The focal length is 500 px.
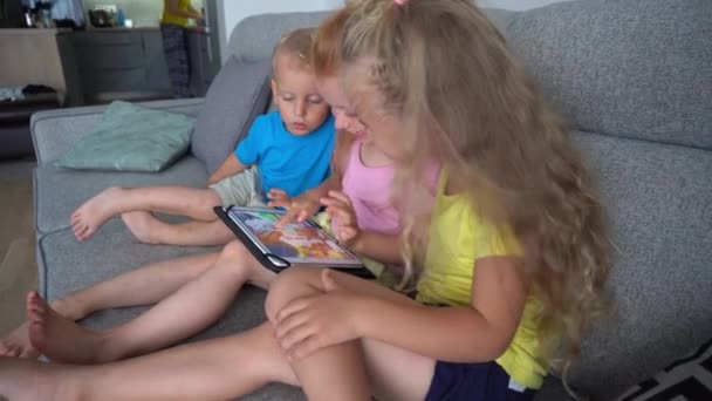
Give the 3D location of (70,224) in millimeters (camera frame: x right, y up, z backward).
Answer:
(-710, -60, -1249)

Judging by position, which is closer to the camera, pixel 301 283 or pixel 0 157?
pixel 301 283

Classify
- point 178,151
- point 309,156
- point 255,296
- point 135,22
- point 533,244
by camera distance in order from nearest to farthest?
point 533,244 < point 255,296 < point 309,156 < point 178,151 < point 135,22

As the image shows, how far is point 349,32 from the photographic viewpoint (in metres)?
0.66

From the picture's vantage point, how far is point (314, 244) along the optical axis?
0.90 metres

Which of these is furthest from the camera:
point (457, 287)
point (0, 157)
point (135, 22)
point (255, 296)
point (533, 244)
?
point (135, 22)

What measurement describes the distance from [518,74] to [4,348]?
3.12ft

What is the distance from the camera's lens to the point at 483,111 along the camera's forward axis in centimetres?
59

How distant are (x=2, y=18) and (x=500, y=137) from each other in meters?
4.93

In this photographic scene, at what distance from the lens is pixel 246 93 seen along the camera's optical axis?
1541 millimetres

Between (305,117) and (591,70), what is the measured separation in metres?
0.65

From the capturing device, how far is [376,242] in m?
0.94

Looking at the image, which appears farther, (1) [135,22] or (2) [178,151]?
(1) [135,22]

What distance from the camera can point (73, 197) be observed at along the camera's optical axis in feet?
4.63

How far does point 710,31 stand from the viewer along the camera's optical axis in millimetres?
641

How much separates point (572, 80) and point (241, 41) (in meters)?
1.41

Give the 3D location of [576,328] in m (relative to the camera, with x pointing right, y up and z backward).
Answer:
(0.31, -0.18, -0.70)

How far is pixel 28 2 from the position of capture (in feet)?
14.4

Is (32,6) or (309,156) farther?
(32,6)

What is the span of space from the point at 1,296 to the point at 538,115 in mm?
1715

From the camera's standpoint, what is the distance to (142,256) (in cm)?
111

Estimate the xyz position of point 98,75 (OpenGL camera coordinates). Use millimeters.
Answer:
(-2530, 1228, -4938)

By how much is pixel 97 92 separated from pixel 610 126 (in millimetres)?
5245
